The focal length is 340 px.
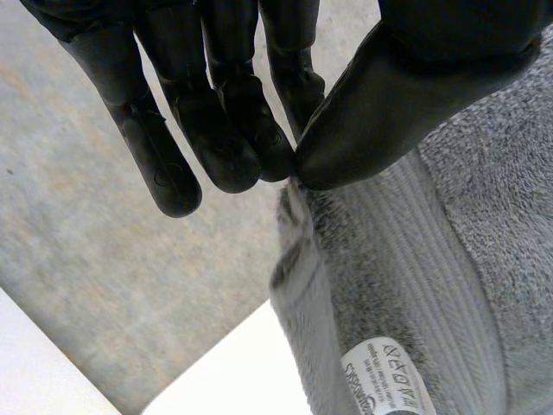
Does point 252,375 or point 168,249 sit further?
point 168,249

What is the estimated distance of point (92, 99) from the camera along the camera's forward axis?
59.4 centimetres

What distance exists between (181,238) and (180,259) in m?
0.041

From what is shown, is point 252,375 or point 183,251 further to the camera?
point 183,251

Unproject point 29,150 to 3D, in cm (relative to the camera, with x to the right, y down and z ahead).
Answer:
(-41.6, -10.2, 56.4)

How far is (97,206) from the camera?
60.0 cm

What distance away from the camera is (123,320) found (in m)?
0.616

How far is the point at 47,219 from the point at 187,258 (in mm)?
248

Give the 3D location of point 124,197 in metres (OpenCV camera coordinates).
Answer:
(-0.277, -0.023, 0.615)

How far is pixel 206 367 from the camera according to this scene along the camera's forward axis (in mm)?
614

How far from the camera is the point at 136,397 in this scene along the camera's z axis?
0.622 m

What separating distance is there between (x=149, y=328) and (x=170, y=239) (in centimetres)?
17.0

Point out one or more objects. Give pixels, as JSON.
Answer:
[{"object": "white label", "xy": [384, 379]}]

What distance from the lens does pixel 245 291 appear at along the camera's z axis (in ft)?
2.263

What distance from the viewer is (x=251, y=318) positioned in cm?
67.5

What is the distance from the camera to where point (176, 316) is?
64.6 centimetres

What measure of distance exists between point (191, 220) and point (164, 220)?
1.94 inches
